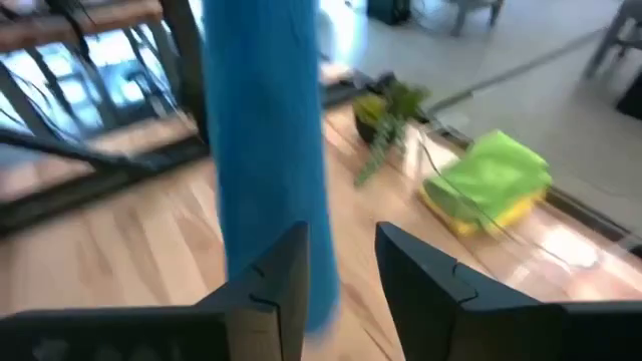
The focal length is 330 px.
The lime green towel is how far from the camera? 17.6 in
How wide does the hand have to open to take the lime green towel? 3.8 in
From the image, estimate how long the lime green towel really is. 6.0 in
